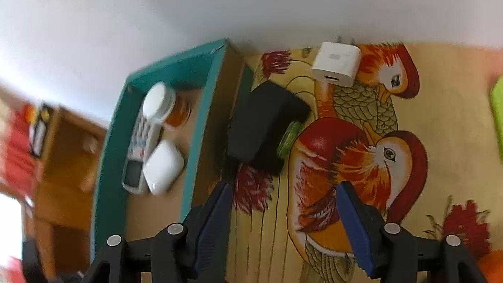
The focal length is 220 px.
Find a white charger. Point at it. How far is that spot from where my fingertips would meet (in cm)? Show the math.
Where the fingertips would meet: at (286, 190), depth ≈ 12.9 cm
White charger: at (336, 63), depth ≈ 17.2 cm
Forward = object depth − fingertip depth = 17.2 − 12.9 = 4.3 cm
Right of the fingertips ≈ 4.1 cm
Down from the fingertips ≈ -9.0 cm
Total distance = √(forward² + right² + down²) = √(4.3² + 4.1² + (-9.0)²) = 10.8 cm
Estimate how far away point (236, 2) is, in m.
0.17
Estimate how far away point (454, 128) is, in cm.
13.5
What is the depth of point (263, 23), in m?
0.19
